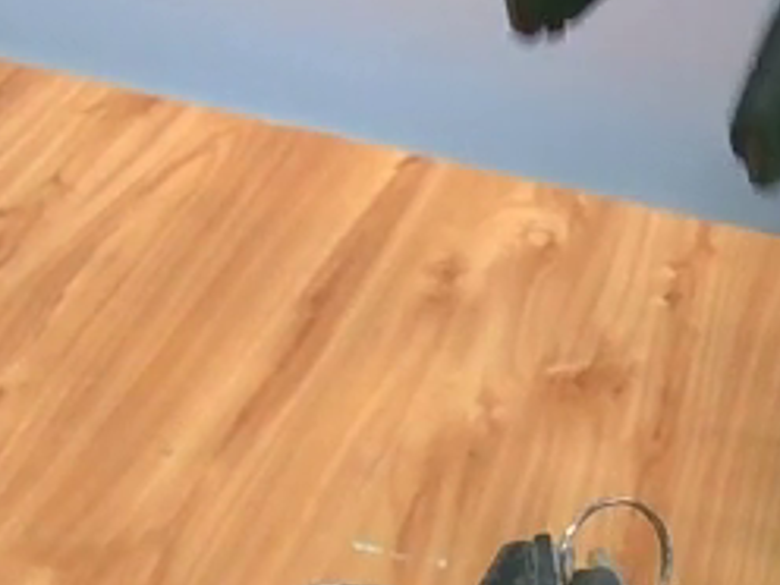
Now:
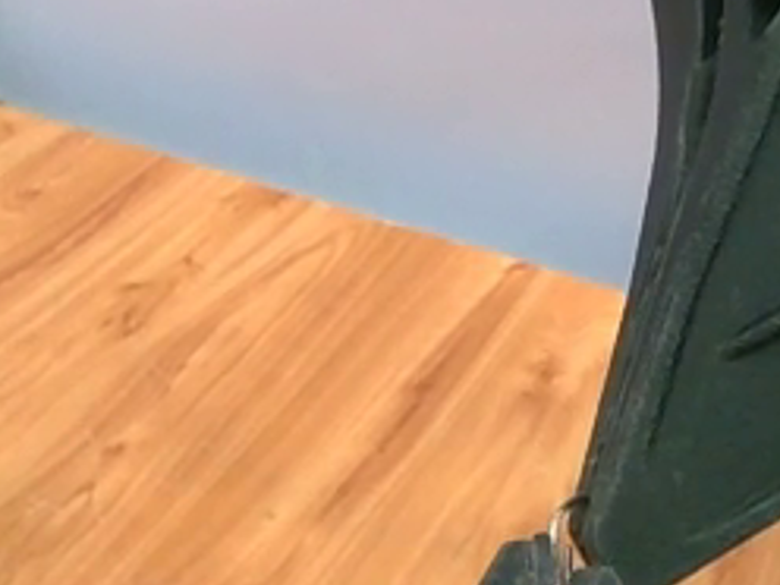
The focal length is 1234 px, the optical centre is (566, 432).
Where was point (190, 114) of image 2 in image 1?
[44, 17]
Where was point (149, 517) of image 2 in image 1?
[37, 465]
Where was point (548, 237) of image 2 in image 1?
[442, 124]
